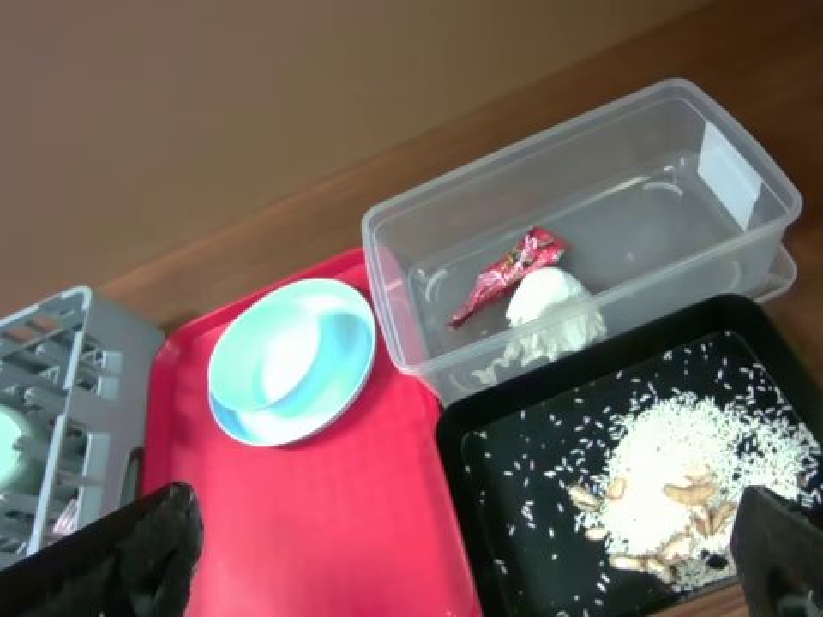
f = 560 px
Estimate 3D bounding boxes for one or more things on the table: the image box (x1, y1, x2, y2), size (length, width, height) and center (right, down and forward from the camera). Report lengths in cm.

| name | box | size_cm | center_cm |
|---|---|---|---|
| clear plastic bin | [363, 79, 802, 404] | [32.0, 19.8, 9.9] | [13.5, -4.6, 46.9] |

